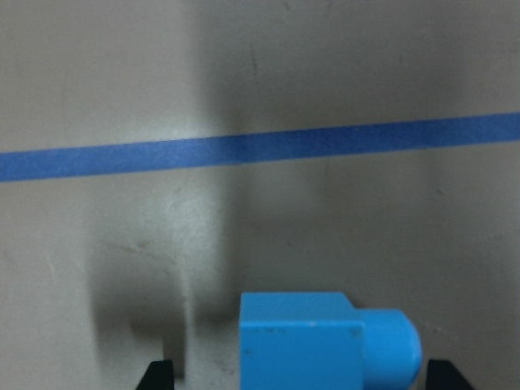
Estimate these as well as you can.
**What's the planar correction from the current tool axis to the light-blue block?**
Right 0.002 m; up 0.022 m.

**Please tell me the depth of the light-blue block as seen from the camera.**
0.123 m.

